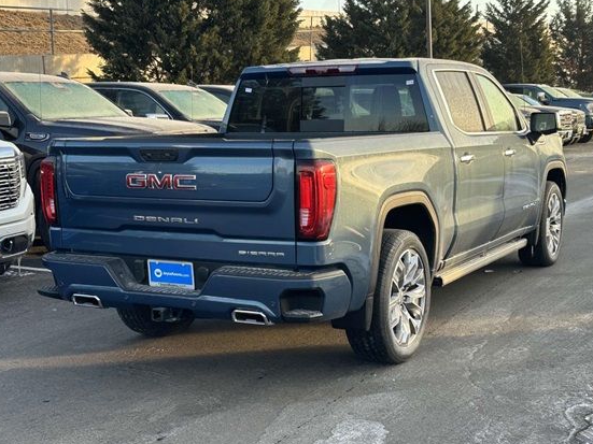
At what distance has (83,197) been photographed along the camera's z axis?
4977 millimetres

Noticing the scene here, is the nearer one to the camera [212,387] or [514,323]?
[212,387]

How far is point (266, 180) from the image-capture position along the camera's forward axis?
4.38 m

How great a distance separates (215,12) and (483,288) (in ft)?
67.7

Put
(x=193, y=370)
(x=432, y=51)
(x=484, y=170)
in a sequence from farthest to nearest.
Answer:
(x=432, y=51)
(x=484, y=170)
(x=193, y=370)

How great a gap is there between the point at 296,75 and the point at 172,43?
19714 mm

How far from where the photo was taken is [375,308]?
488cm

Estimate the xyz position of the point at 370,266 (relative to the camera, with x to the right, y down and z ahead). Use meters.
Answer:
(0.42, 0.25, 4.72)

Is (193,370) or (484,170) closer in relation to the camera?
(193,370)

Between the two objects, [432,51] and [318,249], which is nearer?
[318,249]

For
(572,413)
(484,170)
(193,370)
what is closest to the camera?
(572,413)

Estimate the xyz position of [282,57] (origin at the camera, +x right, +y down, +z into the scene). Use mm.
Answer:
(-465, -5472, 27894)

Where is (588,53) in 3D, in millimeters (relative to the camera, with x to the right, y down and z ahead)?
(16222, -9398, 46635)

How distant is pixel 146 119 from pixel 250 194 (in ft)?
20.8

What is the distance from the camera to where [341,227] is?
4.46 metres

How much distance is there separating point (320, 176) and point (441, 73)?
2.31 meters

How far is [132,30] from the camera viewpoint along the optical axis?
25128 millimetres

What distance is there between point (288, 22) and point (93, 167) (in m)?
24.2

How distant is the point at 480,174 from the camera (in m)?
6.18

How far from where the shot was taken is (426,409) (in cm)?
446

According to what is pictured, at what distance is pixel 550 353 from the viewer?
5.35m

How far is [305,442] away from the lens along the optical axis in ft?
13.4

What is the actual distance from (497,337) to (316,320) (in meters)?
1.80
